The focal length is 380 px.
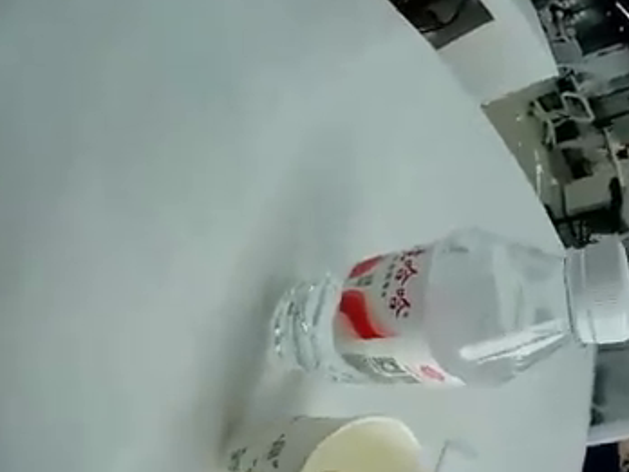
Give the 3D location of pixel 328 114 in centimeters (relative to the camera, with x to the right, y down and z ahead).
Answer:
(1.3, -10.4, 31.8)

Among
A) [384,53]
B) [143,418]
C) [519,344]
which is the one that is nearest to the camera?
[519,344]

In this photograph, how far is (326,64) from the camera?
0.340 metres

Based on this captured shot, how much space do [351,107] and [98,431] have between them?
1.053 ft

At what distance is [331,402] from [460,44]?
1.829 m

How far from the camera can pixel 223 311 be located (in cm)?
21.3

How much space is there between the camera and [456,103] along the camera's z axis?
505 mm

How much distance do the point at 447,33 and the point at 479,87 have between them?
12.55 inches

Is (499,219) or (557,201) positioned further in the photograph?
(557,201)

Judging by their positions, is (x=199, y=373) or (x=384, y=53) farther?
(x=384, y=53)

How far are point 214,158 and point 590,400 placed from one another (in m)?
1.010

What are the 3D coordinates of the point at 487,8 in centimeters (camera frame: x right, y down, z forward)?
(78.2, -106.7, 138.9)

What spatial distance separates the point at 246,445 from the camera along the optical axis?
18.1 centimetres

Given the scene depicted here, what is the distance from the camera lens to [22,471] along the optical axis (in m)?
0.118

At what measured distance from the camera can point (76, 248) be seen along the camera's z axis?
0.171 metres

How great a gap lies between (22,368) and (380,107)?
1.202ft

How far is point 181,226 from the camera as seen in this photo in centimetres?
21.2

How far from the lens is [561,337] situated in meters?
0.116

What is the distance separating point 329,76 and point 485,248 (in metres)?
0.251

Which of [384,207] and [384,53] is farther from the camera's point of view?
[384,53]

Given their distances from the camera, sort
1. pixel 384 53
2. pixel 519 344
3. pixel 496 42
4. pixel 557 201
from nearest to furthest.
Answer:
pixel 519 344, pixel 384 53, pixel 496 42, pixel 557 201

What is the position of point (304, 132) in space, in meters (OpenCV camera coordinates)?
(-0.007, -0.081, 0.294)

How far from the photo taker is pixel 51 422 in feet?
0.450
